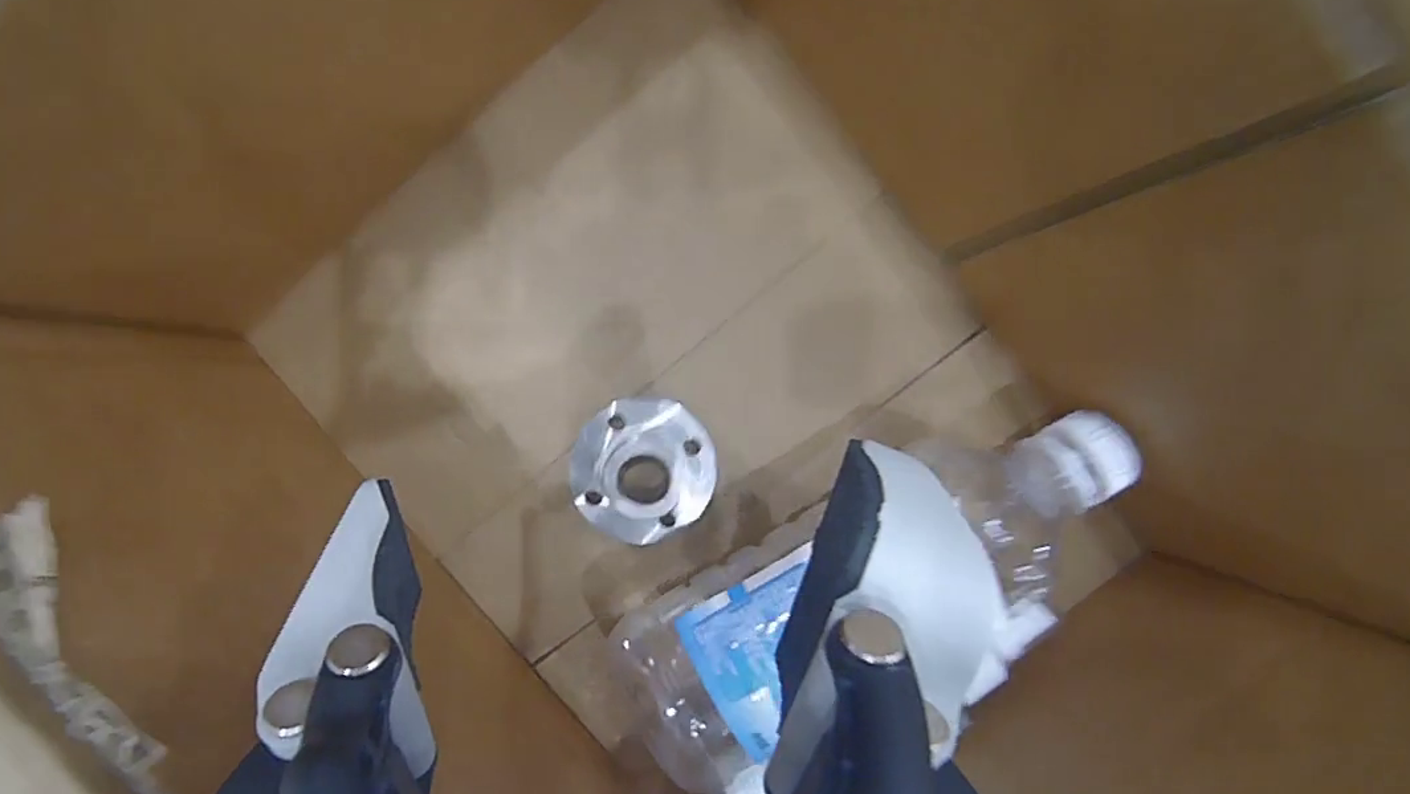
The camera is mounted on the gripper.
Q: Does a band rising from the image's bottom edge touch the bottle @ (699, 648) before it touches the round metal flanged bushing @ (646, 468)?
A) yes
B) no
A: A
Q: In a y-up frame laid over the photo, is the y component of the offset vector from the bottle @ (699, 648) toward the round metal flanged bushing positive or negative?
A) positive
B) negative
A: A
